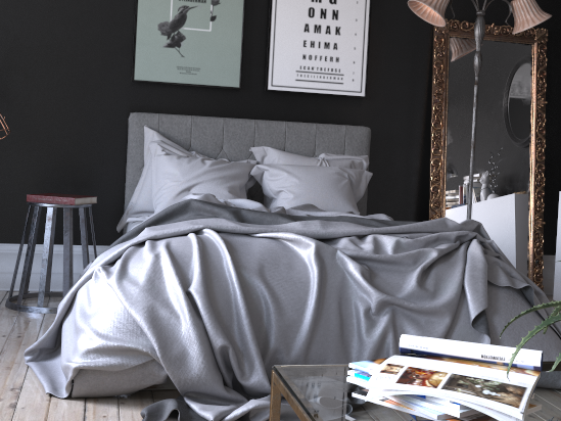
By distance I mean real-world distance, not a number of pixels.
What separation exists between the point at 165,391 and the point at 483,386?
8.32ft

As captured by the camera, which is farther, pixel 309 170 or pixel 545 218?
pixel 545 218

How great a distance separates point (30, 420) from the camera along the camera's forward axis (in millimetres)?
3680

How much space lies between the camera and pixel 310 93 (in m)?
6.85

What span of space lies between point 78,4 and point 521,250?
386 cm

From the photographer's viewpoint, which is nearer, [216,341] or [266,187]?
[216,341]

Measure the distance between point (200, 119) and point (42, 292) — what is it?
1670 millimetres

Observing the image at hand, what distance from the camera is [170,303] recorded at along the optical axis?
3980mm

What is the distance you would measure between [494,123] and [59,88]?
3.31 m

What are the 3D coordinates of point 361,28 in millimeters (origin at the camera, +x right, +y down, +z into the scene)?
(619, -1402, 6887)

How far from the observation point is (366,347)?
4.10 meters

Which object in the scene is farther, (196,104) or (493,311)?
(196,104)

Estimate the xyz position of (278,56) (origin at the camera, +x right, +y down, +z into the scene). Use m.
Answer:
(-0.01, -1.15, 6.79)

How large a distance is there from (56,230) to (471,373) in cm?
514

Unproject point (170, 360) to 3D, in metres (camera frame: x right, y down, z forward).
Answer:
(-0.45, 0.61, 3.82)

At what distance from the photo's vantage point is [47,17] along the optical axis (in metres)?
6.51

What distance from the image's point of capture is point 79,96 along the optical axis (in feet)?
21.6

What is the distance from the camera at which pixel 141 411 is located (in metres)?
3.67

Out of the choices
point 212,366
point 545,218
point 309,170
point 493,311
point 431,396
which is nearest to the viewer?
point 431,396

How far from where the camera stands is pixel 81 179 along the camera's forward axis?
21.8 feet

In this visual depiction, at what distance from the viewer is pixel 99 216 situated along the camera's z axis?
669cm

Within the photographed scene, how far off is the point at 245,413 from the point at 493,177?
13.4 ft

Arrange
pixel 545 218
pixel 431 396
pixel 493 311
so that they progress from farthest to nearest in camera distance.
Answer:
pixel 545 218, pixel 493 311, pixel 431 396
